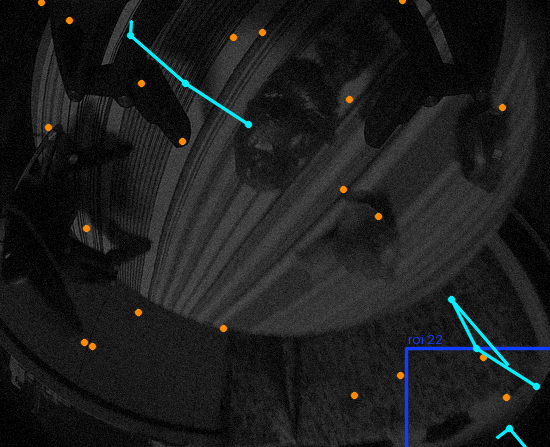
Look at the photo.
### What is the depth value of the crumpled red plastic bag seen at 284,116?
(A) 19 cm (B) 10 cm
(B)

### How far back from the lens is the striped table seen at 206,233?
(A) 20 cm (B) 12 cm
(A)

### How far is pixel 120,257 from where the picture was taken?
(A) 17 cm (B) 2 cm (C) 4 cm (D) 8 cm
(A)

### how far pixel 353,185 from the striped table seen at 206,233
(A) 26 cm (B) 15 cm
(B)

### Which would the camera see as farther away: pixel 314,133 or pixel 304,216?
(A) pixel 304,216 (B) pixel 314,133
(A)

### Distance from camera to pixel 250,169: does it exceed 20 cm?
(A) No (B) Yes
(A)

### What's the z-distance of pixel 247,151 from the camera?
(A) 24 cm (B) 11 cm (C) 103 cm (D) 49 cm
(B)

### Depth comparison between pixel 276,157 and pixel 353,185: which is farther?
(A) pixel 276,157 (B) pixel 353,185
(B)

